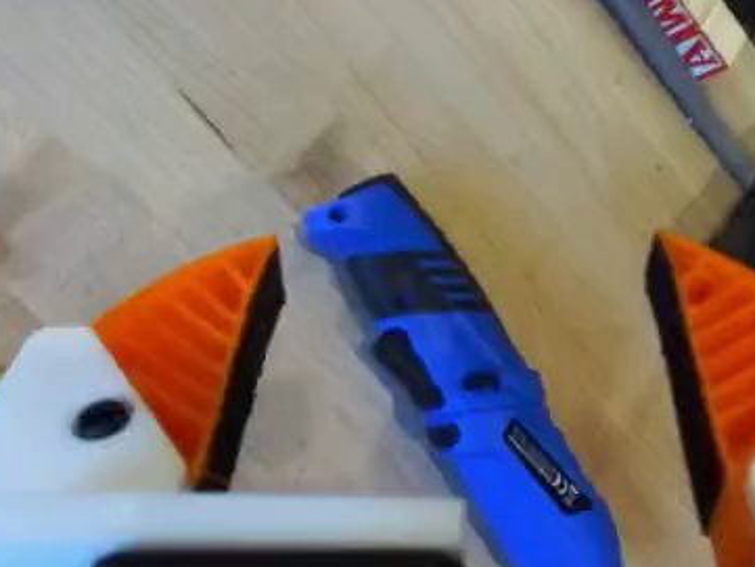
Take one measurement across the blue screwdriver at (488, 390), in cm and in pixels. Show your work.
Physical size ~ 4.8 cm
Edges: (422, 434), (525, 366)
Size in pixels = sqrt((525 - 422)**2 + (434 - 366)**2) = 123 px
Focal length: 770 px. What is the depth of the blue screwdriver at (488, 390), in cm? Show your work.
Distance = focal length * physical size / size in pixels = 770 * 4.8 / 123 = 30.0 cm
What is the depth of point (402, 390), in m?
0.315
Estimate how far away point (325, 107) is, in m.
0.320
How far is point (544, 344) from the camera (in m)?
0.359
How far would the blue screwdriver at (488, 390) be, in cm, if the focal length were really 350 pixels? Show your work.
Distance = focal length * physical size / size in pixels = 350 * 4.8 / 123 = 13.7 cm
